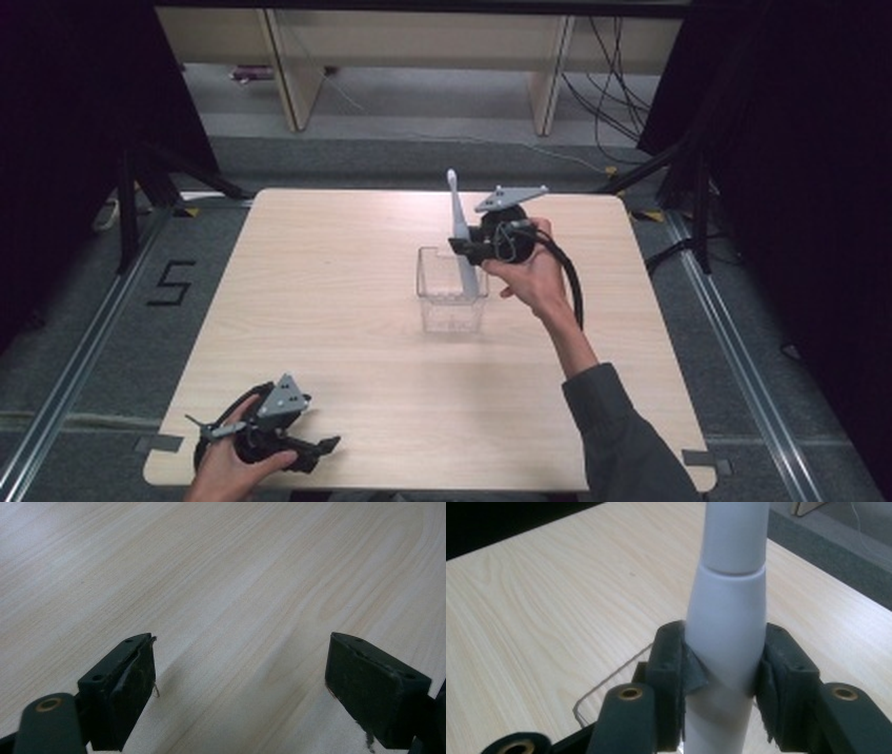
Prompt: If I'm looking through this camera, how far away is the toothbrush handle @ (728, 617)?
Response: Around 0.079 m.

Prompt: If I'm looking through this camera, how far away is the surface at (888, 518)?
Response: Around 1.395 m.

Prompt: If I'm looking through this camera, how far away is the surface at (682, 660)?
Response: Around 0.082 m.

